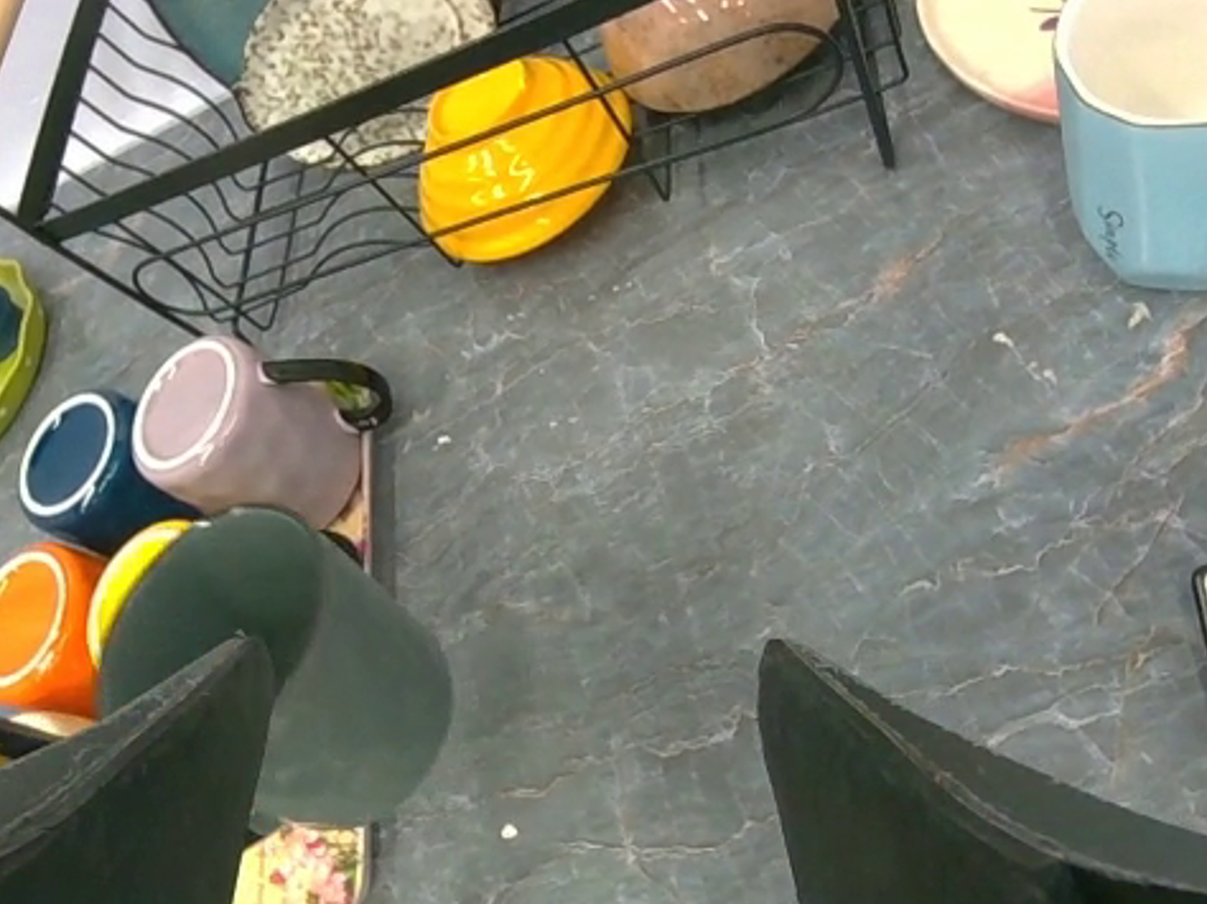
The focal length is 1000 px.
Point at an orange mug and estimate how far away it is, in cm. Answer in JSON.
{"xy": [29, 625], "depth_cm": 48.5}
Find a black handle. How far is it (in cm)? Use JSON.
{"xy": [357, 375], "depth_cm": 49.6}
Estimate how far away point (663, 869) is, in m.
0.388
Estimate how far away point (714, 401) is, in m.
0.453
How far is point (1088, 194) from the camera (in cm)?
34.1
